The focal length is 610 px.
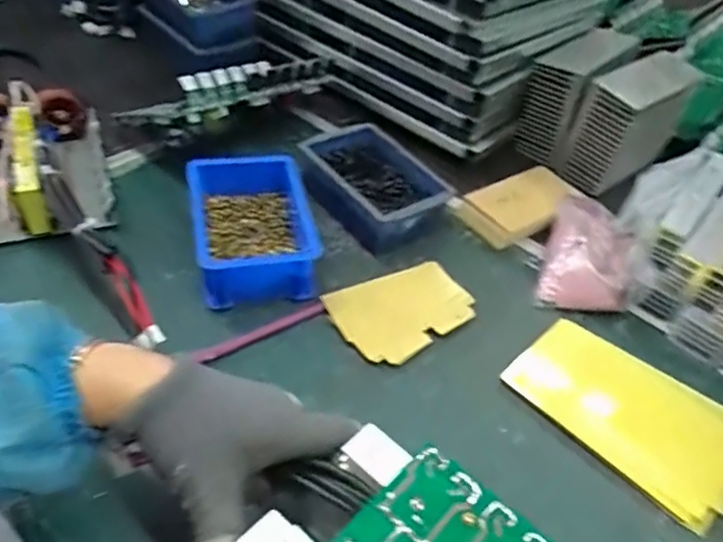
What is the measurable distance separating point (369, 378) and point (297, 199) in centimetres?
20.8

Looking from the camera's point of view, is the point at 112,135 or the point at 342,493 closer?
the point at 342,493

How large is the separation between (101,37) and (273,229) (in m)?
0.527

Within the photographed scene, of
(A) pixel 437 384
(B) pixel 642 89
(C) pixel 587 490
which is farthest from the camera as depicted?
(B) pixel 642 89

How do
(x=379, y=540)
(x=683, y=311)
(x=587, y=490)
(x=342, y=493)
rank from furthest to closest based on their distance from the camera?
(x=683, y=311) → (x=587, y=490) → (x=342, y=493) → (x=379, y=540)

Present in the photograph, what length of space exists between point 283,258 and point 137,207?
0.706 ft

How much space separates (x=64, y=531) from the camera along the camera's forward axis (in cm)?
38.1

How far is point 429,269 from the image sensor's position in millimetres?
564

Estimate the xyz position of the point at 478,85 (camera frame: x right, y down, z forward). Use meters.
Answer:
(0.127, -0.202, 0.662)

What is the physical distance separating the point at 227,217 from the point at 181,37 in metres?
0.383

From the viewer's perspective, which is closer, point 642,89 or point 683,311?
point 683,311

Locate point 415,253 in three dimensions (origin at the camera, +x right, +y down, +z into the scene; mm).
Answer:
(54, -18, 610)

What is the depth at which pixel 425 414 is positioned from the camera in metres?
0.475

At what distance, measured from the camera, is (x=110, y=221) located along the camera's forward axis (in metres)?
0.577

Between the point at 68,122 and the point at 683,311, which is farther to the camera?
the point at 68,122

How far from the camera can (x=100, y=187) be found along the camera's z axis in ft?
1.956

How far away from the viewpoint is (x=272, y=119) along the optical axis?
2.546 ft

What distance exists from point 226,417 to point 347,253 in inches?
10.79

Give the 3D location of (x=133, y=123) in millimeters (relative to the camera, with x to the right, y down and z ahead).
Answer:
(-243, -158, 665)

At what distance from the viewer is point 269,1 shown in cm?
80.0

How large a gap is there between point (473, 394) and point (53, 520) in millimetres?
301

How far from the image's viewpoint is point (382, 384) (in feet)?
1.611

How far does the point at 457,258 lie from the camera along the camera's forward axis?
60.5cm
